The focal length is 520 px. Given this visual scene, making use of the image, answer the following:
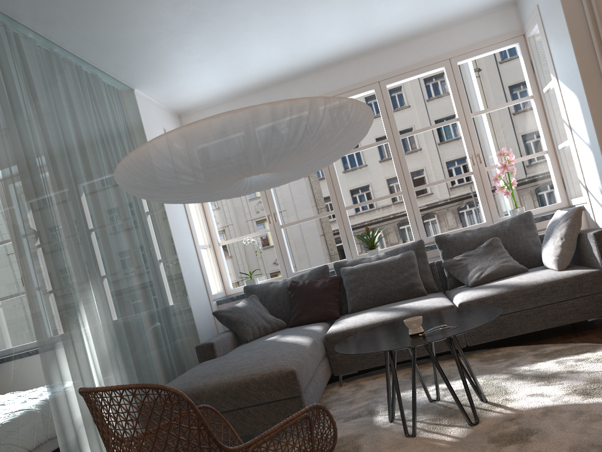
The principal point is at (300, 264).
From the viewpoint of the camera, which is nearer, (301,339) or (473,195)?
(301,339)

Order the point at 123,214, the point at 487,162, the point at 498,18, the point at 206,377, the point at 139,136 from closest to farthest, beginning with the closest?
1. the point at 206,377
2. the point at 123,214
3. the point at 139,136
4. the point at 498,18
5. the point at 487,162

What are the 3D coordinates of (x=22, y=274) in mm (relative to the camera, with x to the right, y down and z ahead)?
(-1406, 47, 2621)

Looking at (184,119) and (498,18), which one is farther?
(184,119)

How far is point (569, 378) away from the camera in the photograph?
267cm

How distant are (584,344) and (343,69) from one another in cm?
338

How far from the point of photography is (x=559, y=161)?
15.7 ft

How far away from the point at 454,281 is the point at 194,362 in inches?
88.8

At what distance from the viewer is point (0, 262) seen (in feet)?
8.20

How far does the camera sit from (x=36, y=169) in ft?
9.68

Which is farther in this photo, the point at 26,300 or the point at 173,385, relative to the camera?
the point at 173,385

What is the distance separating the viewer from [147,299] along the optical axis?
3.80 meters

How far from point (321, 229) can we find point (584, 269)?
5809 cm

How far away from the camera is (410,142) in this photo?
5745 centimetres

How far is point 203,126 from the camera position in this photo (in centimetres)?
223

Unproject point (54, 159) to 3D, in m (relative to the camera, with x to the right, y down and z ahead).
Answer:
(-1.49, -0.63, 3.14)

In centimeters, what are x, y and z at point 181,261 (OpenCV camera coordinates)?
(-105, -4, 459)

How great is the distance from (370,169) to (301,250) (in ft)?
40.9

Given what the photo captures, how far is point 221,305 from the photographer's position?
16.9 ft

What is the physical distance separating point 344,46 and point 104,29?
2219 millimetres

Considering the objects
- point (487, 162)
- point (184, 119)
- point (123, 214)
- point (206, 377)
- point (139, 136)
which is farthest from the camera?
point (487, 162)

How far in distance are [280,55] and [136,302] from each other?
253 centimetres

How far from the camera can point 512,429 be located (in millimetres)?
2242
